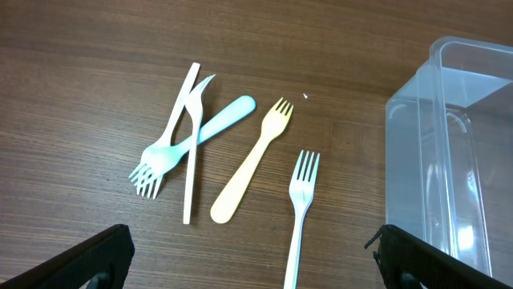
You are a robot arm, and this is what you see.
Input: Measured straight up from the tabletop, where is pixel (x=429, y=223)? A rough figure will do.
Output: 69 mm
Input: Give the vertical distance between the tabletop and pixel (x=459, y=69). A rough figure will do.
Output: 71 mm
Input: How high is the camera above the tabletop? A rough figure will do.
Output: 277 mm
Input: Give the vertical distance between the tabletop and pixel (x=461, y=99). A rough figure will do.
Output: 25 mm
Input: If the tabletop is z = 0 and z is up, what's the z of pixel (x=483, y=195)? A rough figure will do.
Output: 0 mm
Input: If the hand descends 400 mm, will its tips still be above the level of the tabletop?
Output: no
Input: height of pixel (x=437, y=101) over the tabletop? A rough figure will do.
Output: 94 mm
